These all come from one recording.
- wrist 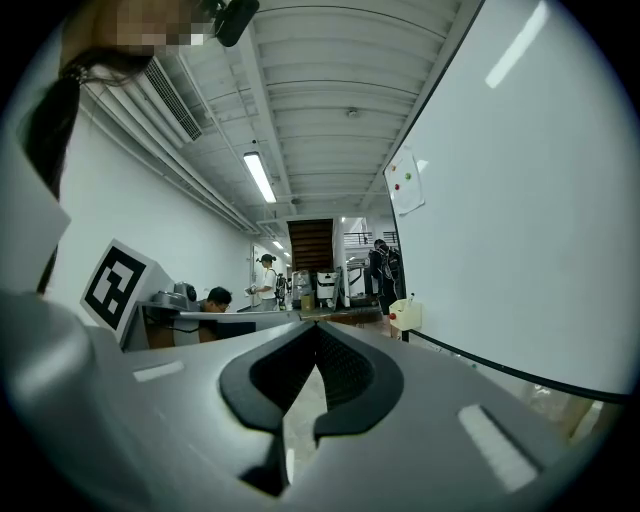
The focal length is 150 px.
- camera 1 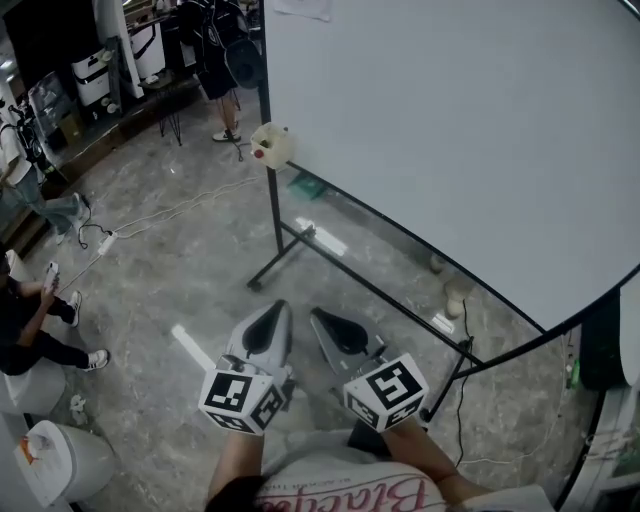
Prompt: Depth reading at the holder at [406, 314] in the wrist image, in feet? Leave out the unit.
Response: 1.8

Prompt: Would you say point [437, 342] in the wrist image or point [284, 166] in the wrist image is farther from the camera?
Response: point [284, 166] in the wrist image

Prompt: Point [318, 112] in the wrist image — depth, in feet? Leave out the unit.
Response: 4.1

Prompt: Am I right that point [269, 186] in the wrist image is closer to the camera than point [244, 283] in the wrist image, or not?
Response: yes

